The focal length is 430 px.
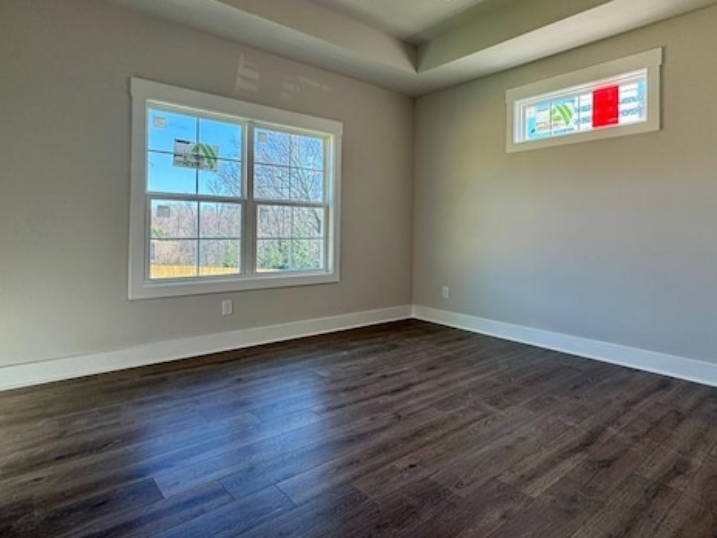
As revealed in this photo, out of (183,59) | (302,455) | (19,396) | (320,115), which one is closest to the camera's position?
(302,455)

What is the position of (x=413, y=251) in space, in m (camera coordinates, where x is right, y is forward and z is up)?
(0.73, 5.50, 0.25)

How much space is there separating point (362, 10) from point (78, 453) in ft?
12.5

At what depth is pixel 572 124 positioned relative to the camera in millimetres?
3795

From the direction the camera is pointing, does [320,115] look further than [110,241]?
Yes

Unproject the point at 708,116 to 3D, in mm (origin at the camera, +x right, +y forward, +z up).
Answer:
(2633, 2971, 1147)

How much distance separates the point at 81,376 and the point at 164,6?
9.41 feet

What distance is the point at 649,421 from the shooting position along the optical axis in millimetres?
2550

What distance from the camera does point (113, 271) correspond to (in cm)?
347

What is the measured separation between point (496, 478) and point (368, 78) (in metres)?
4.09

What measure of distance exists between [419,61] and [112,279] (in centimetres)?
359

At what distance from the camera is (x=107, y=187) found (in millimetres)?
3380

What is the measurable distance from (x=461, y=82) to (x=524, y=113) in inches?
35.5

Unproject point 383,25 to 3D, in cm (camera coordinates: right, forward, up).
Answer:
(26, 397, 239)

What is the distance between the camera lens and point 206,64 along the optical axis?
146 inches

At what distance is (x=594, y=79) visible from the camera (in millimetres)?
3547

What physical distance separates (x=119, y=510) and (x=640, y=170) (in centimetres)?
403

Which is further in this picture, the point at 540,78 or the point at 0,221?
the point at 540,78

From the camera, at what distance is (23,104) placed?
3.03m

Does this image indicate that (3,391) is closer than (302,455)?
No

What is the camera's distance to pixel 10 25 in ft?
9.61

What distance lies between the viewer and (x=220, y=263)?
407 centimetres

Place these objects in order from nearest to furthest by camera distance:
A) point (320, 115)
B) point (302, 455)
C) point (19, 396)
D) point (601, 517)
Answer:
point (601, 517) < point (302, 455) < point (19, 396) < point (320, 115)
